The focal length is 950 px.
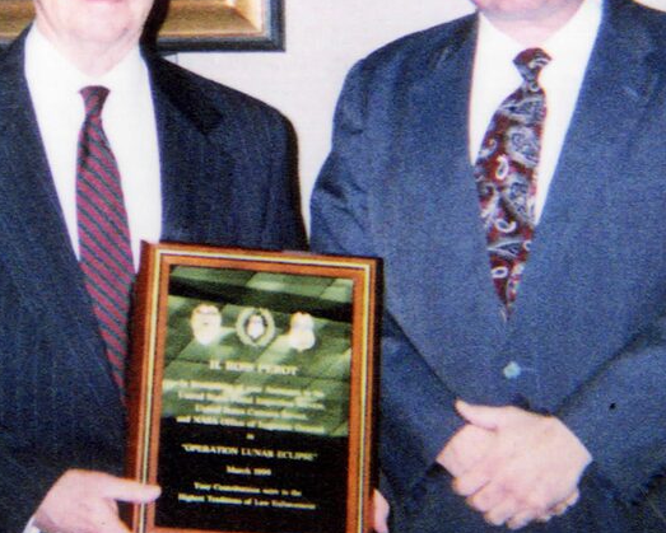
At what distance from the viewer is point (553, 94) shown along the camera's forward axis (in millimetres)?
1332

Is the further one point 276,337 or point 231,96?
point 231,96

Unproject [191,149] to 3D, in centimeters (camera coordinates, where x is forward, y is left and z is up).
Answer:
(135, 20, 17)

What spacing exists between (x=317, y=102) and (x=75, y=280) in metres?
0.81

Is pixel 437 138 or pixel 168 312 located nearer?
pixel 168 312

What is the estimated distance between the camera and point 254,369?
1.16 meters

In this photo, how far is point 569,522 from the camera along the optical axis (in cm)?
131

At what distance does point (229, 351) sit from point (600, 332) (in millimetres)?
495

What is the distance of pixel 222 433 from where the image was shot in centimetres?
117

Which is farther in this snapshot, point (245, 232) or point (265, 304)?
point (245, 232)

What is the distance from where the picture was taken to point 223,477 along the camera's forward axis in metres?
1.18

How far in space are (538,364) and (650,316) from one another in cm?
16

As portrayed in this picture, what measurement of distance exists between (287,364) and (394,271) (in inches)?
10.3

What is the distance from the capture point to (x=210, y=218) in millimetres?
1337

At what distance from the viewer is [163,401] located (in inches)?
45.3

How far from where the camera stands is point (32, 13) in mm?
1786

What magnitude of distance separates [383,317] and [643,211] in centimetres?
38

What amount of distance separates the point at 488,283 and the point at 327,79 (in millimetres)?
737

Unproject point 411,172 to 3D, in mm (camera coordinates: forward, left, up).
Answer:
(1333, -111, 133)

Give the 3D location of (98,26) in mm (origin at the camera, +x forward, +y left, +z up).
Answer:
(1280, 323, 331)

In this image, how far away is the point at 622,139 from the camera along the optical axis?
1263 millimetres
